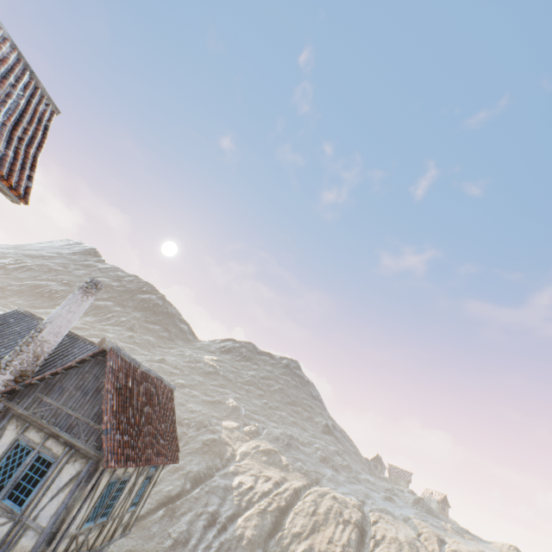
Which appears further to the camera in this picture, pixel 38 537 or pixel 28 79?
pixel 38 537

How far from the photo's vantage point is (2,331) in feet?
41.4

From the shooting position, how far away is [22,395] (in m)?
9.45

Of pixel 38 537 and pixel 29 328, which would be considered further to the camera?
pixel 29 328

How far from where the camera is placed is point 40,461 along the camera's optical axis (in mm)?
8586

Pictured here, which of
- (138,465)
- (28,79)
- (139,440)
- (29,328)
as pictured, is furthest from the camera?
(29,328)

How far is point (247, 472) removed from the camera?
137 ft

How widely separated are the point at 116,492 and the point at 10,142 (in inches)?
447

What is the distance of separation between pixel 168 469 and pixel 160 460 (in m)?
29.6

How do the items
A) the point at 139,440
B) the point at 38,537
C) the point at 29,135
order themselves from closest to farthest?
1. the point at 29,135
2. the point at 38,537
3. the point at 139,440

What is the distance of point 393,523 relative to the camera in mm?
39750

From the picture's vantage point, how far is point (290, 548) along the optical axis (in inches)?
1176

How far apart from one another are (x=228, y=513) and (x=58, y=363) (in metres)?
31.1

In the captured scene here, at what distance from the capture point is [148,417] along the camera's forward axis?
11992mm

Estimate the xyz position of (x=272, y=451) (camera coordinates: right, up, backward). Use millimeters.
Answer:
(-559, -32512, -51125)

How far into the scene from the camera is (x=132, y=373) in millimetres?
11422

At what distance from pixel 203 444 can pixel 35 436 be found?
1617 inches

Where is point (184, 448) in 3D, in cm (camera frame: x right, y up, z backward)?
(-1351, -2543, -4059)

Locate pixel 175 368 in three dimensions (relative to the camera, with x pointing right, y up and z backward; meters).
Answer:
(-27.10, -25.01, -74.44)

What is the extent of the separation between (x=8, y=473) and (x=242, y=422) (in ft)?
192

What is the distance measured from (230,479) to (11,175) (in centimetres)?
4447

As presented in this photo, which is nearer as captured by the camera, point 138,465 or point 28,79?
point 28,79

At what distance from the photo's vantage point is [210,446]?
43969mm
